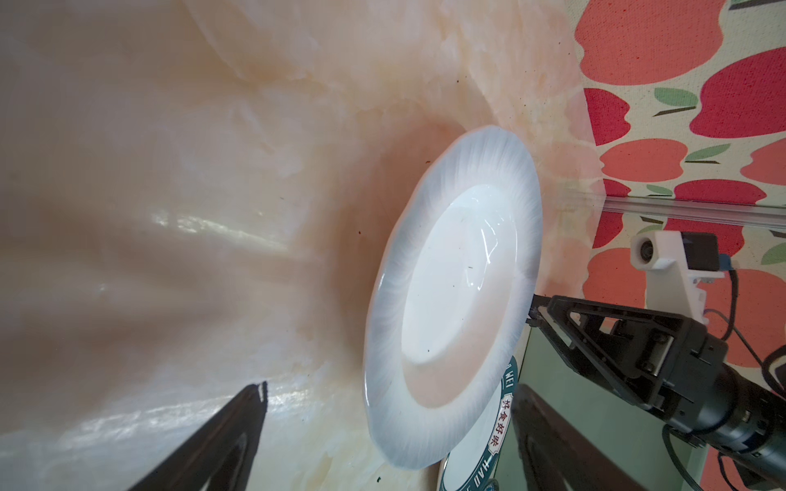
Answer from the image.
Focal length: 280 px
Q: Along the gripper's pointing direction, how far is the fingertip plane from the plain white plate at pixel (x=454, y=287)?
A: 4.9 inches
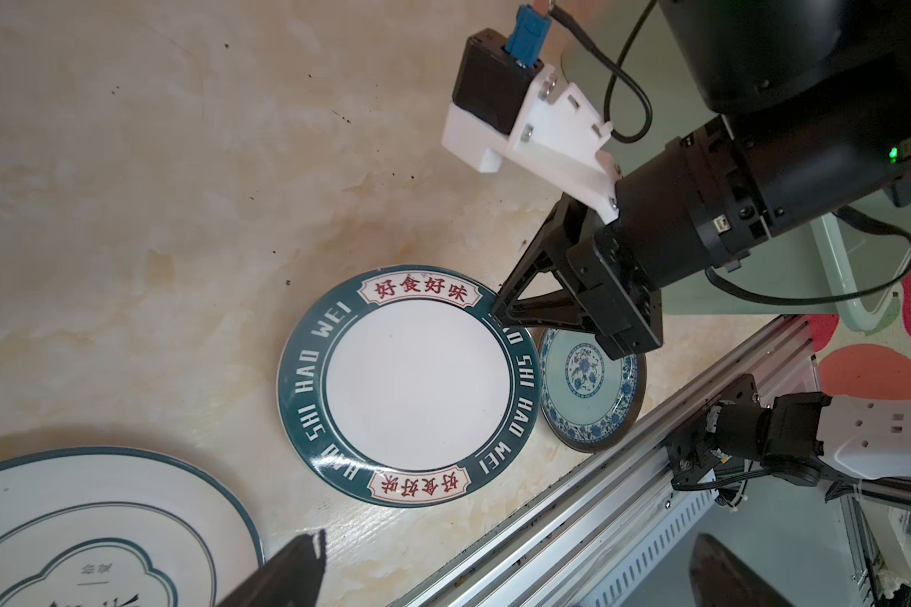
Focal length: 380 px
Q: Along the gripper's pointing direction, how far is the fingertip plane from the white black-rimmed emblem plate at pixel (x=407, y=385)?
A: 7.1 inches
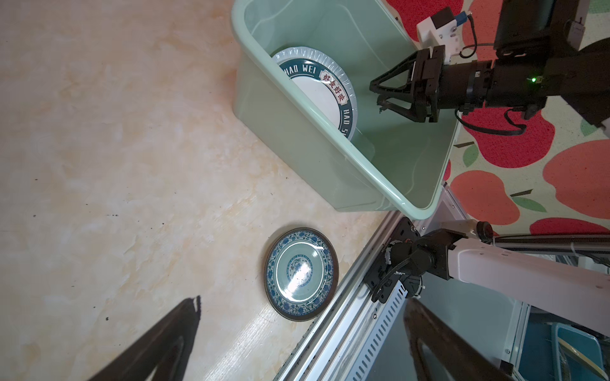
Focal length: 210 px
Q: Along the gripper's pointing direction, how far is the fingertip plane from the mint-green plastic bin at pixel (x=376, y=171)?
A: 7.5 inches
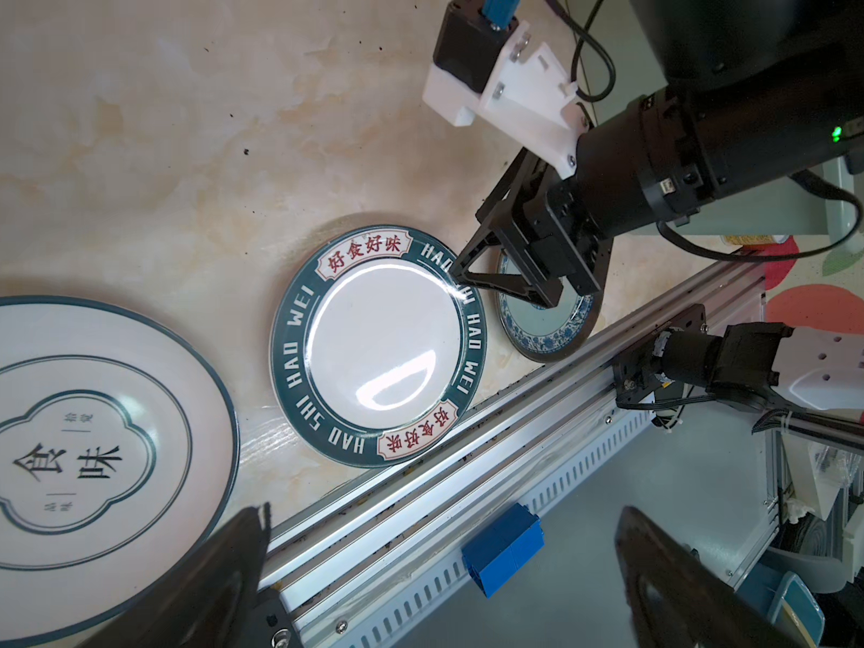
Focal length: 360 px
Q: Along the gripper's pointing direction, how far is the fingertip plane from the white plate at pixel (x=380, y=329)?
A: 8.0 inches
